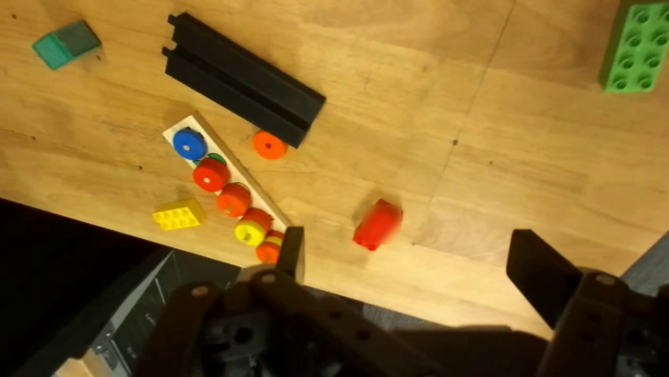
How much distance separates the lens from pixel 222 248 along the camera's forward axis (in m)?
0.564

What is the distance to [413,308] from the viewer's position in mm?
551

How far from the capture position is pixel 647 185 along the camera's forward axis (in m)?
0.355

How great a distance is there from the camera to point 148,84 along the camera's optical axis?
412 mm

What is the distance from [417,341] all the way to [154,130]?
17.34 inches

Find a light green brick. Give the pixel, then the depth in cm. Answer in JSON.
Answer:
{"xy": [634, 49], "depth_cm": 27.3}

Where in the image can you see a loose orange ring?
[268,144]

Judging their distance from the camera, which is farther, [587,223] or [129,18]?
[587,223]

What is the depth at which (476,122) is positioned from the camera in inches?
13.99

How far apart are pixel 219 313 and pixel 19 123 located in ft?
1.819

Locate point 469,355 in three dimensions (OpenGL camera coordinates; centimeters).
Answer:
(3.0, -3.7, -8.7)

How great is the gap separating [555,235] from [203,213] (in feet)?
1.410

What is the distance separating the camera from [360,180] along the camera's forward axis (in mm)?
428

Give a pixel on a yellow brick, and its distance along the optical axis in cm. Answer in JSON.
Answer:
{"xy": [179, 214], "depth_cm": 50.3}

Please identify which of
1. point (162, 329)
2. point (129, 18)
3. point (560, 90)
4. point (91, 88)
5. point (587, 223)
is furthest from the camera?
point (91, 88)

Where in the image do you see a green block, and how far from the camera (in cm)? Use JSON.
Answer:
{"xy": [66, 44], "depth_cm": 36.3}

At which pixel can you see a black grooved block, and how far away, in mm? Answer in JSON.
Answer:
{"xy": [245, 84], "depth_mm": 369}

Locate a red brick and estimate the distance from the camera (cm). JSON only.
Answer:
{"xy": [379, 224], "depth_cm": 42.9}

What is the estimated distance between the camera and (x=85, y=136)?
0.483 meters

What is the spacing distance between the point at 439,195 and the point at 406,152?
0.211ft

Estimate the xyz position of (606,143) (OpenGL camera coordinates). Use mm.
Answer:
(239, 42, -340)

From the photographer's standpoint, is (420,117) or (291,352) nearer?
(291,352)

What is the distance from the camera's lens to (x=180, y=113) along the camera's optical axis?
42.8cm
